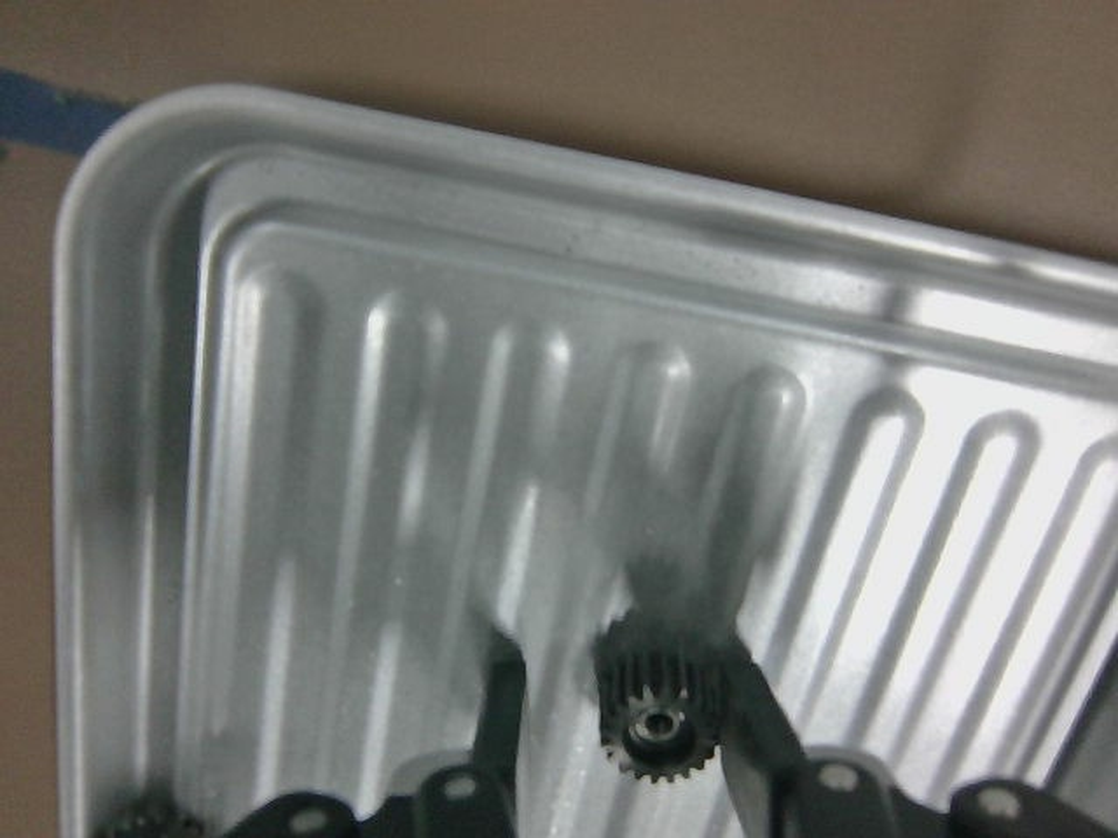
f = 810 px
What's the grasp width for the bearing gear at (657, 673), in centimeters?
Around 2.2 centimeters, I'd say.
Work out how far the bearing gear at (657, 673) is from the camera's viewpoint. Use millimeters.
145 millimeters or so.
